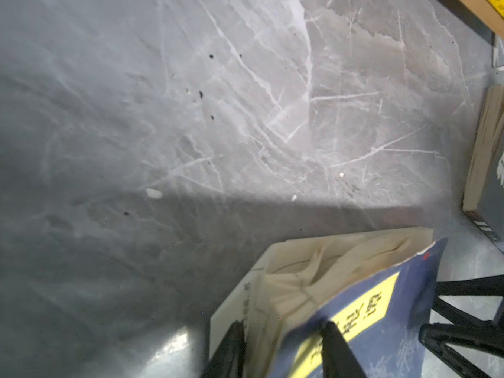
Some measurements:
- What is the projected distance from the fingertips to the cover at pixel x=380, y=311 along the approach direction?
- 2.6cm
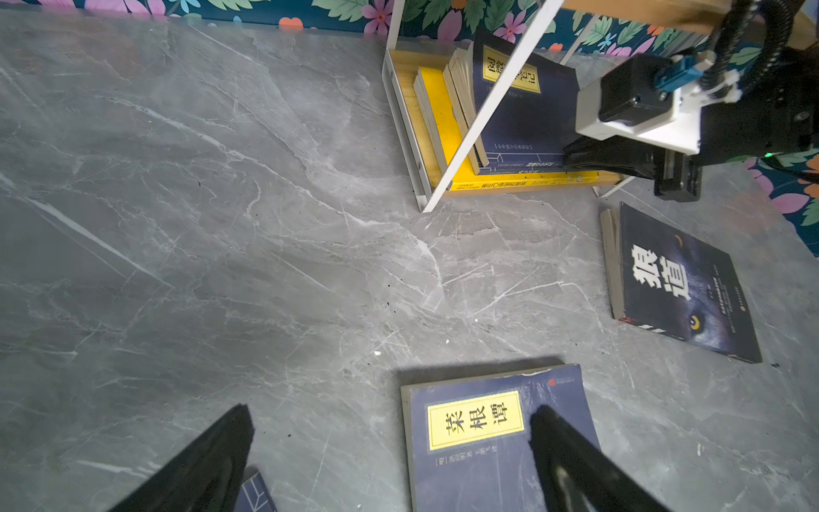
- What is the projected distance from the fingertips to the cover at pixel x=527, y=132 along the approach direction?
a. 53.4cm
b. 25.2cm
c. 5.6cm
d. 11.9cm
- b. 25.2cm
